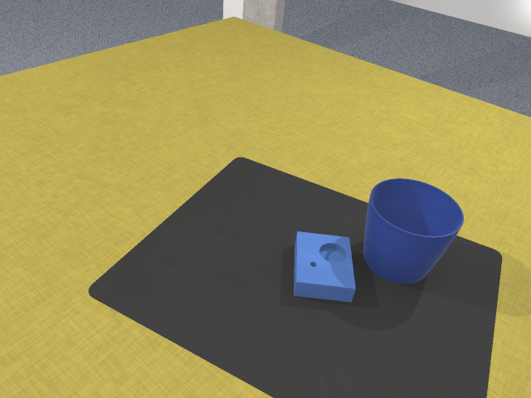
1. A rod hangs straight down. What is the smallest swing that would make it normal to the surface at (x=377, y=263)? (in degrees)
80
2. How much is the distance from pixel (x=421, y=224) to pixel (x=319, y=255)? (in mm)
133
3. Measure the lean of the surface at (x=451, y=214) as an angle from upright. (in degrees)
5
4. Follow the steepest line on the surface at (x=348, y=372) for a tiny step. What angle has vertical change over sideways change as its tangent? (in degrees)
0
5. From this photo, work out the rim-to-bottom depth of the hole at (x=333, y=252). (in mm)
9
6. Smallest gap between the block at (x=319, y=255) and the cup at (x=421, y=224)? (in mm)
16
